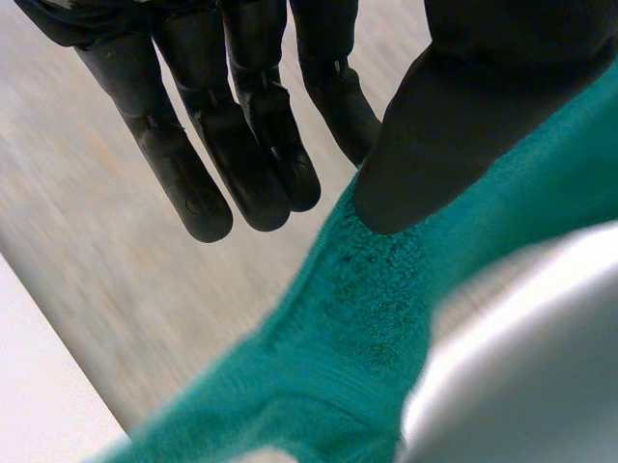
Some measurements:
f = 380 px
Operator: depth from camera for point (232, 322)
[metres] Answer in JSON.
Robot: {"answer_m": 0.606}
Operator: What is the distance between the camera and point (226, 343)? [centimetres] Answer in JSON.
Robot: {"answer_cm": 60.2}
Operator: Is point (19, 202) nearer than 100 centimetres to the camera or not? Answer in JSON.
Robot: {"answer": true}
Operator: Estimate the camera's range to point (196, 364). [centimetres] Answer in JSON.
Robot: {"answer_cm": 59.8}
